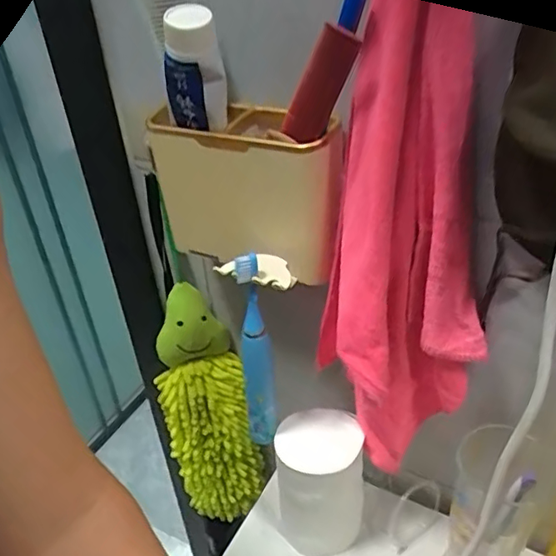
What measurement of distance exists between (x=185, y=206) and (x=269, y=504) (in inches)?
12.50

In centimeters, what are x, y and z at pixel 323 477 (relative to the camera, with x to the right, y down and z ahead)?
(3.7, 16.5, 45.9)

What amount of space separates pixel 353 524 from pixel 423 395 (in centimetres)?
16.8

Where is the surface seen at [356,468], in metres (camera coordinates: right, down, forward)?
(0.070, 0.171, 0.498)

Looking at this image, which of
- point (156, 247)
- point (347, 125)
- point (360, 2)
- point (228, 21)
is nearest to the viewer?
point (360, 2)

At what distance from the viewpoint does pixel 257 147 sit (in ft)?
1.27

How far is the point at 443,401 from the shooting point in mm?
460

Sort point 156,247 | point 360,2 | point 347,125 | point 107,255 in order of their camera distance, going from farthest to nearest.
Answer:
point 107,255, point 156,247, point 347,125, point 360,2

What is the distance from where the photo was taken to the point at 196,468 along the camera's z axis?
64.9 centimetres

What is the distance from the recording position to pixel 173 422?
24.10 inches

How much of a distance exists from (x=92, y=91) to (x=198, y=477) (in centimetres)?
43.9

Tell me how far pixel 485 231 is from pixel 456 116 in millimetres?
115

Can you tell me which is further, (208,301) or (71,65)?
(208,301)

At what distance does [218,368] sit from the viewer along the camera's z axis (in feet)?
1.94

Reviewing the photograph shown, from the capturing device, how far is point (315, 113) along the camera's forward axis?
13.62 inches

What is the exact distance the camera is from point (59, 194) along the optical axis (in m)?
0.59

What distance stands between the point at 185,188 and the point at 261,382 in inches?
6.74

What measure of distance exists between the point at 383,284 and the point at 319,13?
0.17 meters

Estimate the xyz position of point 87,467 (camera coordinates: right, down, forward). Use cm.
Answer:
(-12.3, 12.2, 35.9)

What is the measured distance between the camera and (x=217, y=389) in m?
0.60

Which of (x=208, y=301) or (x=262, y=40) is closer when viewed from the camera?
(x=262, y=40)

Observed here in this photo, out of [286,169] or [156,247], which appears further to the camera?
[156,247]

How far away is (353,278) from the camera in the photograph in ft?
1.25
